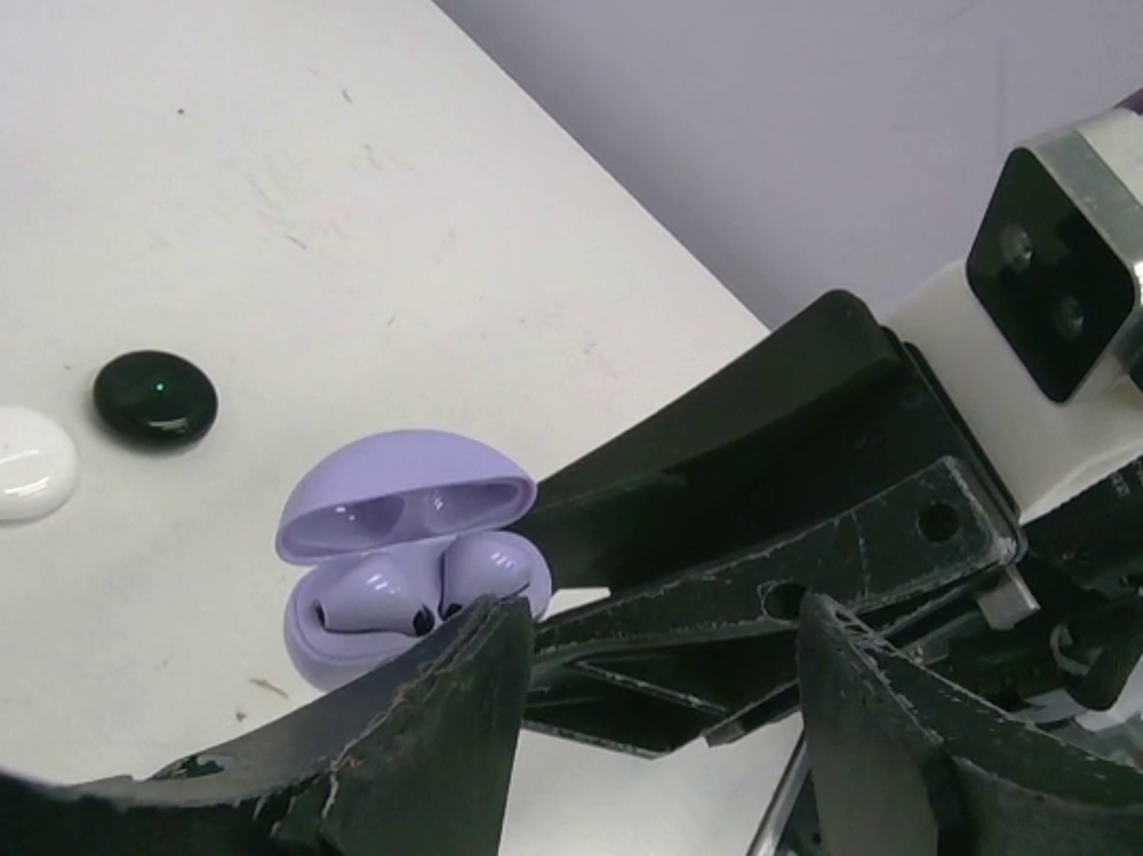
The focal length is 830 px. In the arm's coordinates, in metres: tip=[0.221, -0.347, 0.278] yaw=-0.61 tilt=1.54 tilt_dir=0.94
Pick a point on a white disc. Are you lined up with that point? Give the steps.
White disc: pixel (22, 460)
Where the gripper would land if lowered straight down: (615, 646)
Error right in the picture ≈ -0.154 m
Error up in the picture ≈ 0.135 m
Picture right, in the arm's axes = (cos(yaw), sin(yaw)) = (cos(-0.61), sin(-0.61)) = (0.820, -0.573)
Picture up, in the arm's axes = (-sin(yaw), cos(yaw)) = (0.573, 0.820)
Move = error right × picture right + error up × picture up = -0.154 × (0.820, -0.573) + 0.135 × (0.573, 0.820) = (-0.049, 0.199) m
Target = tip + move = (0.221, -0.347) + (-0.049, 0.199) = (0.172, -0.148) m
Length of the move = √((-0.049)² + 0.199²) = 0.205 m
Lined up (within 0.02 m)? 0.205 ≥ 0.02, so no
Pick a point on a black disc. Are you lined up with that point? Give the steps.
Black disc: pixel (157, 397)
Where the gripper would land if lowered straight down: (615, 646)
Error right in the picture ≈ -0.122 m
Error up in the picture ≈ 0.185 m
Picture right, in the arm's axes = (cos(yaw), sin(yaw)) = (cos(-0.61), sin(-0.61)) = (0.820, -0.573)
Picture up, in the arm's axes = (-sin(yaw), cos(yaw)) = (0.573, 0.820)
Move = error right × picture right + error up × picture up = -0.122 × (0.820, -0.573) + 0.185 × (0.573, 0.820) = (0.006, 0.222) m
Target = tip + move = (0.221, -0.347) + (0.006, 0.222) = (0.227, -0.125) m
Length of the move = √(0.006² + 0.222²) = 0.222 m
Lined up (within 0.02 m)? 0.222 ≥ 0.02, so no
